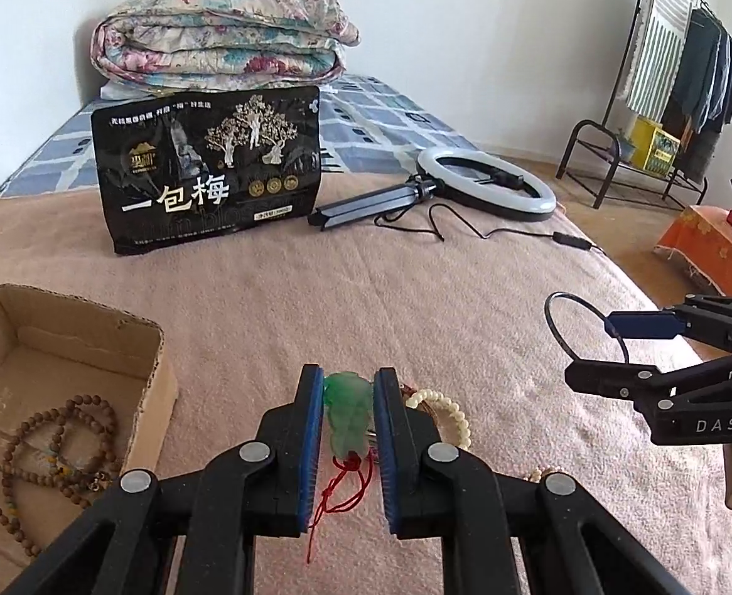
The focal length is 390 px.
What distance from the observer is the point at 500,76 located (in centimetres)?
157.8

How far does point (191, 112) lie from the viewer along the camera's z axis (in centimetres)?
30.2

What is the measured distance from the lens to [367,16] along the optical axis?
1251 millimetres

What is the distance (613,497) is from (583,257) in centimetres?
36.9

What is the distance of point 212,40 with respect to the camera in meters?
0.791

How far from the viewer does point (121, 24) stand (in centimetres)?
63.6

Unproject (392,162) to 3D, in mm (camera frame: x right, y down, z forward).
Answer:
(47, -235, 646)

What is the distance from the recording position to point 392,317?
0.340 metres

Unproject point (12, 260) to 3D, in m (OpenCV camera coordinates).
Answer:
(-0.377, -0.034, 0.283)

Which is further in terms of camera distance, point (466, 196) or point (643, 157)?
point (643, 157)

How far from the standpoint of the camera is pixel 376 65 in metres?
1.412

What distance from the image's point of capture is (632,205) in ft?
6.146

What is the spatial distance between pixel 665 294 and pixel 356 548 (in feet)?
4.943

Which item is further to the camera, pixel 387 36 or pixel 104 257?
pixel 387 36

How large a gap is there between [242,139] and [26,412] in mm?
310

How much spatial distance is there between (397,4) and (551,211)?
1.251 m

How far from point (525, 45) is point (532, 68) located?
0.133 metres

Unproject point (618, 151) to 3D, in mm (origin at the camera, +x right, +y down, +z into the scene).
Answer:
(1212, -670, 1460)

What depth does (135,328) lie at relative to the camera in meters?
0.204

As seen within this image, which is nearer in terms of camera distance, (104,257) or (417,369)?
(417,369)

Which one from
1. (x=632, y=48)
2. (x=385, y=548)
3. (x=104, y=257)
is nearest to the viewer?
(x=385, y=548)

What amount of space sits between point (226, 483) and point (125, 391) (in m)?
0.210

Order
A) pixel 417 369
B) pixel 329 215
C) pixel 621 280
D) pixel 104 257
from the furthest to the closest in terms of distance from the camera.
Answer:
pixel 621 280 > pixel 329 215 > pixel 104 257 > pixel 417 369
